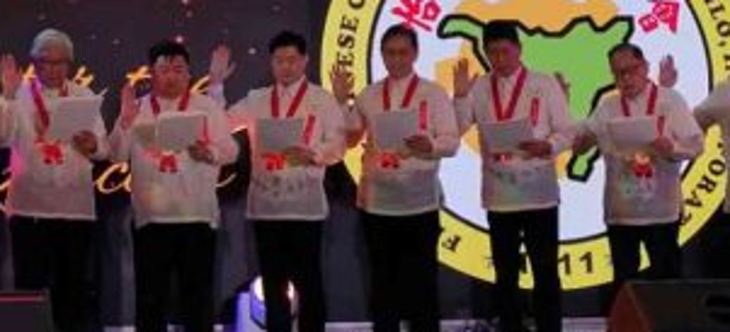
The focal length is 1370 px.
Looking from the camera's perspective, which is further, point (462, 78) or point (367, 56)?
point (367, 56)

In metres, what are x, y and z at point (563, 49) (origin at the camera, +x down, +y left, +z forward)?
(-0.58, -0.98, 6.95)

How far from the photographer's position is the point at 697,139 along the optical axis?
5.75 meters

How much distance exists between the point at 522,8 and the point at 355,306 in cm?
172

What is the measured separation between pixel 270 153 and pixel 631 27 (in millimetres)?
2479

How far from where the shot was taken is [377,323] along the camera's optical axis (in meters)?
5.51

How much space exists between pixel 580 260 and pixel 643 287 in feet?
10.2

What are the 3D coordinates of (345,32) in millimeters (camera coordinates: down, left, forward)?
(-651, 96, 6713)

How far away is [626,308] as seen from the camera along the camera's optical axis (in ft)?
12.3

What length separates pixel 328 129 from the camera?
221 inches

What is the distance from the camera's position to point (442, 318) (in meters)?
6.63

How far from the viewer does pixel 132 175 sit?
18.1 feet

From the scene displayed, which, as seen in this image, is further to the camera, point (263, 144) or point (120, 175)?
point (120, 175)

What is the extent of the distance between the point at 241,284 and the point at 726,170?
2.26 m

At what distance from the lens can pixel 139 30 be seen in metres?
6.44

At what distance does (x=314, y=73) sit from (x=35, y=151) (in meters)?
1.69

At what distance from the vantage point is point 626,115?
5.84 metres

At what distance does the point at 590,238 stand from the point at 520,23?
1117 mm

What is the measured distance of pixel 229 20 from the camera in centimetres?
655

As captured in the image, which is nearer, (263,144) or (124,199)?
(263,144)

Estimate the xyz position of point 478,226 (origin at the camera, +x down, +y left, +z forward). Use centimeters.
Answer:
(29, -54, 670)
